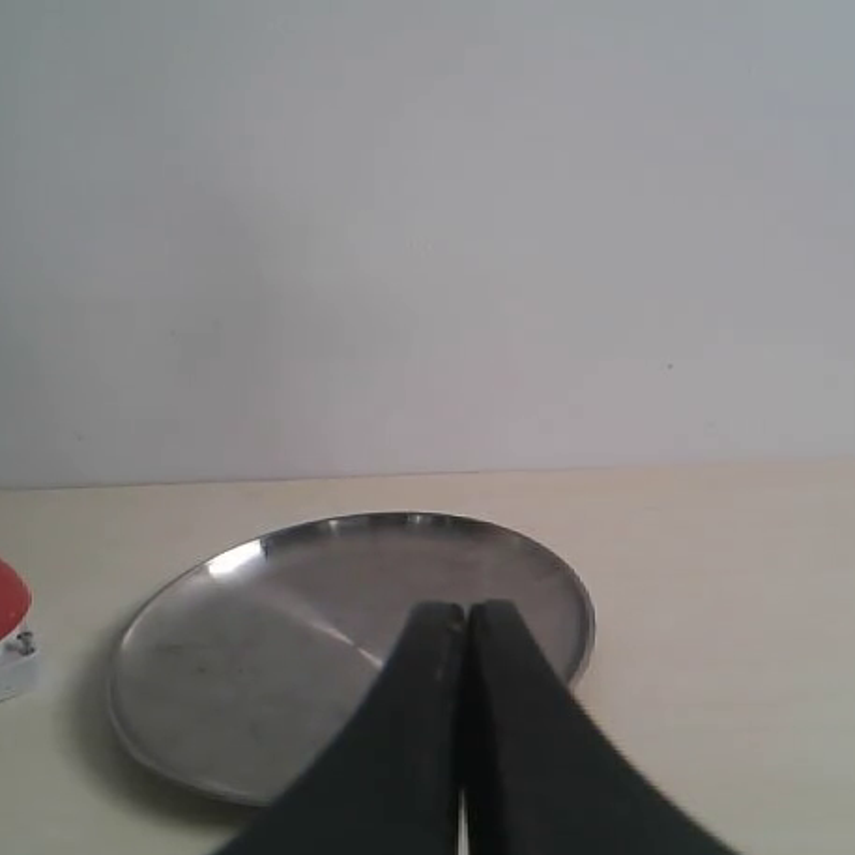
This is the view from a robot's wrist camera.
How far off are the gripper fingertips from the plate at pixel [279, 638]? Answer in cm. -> ~40.9 centimetres
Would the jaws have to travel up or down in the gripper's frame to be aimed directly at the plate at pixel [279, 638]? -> down
